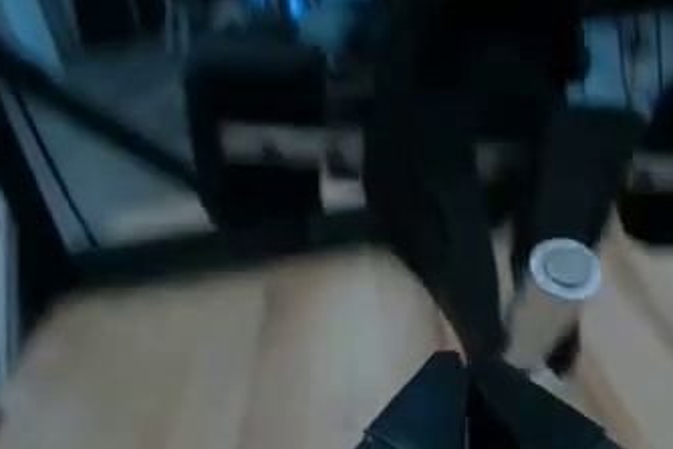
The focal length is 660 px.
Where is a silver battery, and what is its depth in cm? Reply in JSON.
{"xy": [563, 282], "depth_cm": 13.7}
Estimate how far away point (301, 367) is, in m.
0.452
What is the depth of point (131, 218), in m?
0.694
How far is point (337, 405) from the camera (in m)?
0.412
